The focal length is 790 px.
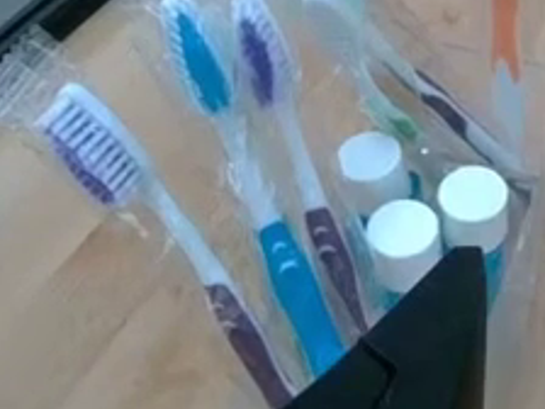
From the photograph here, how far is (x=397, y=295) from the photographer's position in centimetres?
24.1

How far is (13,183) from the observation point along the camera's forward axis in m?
0.42

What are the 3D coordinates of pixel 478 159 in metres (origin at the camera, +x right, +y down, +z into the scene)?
(0.076, -0.016, 0.284)

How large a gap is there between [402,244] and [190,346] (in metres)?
0.14

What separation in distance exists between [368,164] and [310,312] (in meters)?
0.06

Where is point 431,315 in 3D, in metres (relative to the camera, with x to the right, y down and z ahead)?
(0.017, 0.012, 0.082)

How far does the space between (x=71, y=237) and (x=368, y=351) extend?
0.33m

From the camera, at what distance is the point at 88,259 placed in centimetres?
38.4

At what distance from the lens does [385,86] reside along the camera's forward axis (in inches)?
9.52

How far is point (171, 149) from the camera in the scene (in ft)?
1.36

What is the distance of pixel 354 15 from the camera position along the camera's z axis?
8.18 inches

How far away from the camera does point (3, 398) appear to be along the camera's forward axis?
0.35 meters

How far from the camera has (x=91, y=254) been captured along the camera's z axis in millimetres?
386

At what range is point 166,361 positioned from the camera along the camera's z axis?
1.127ft

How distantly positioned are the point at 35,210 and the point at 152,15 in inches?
9.28

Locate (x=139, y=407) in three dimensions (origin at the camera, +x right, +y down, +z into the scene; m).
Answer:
(-0.049, 0.079, 0.334)
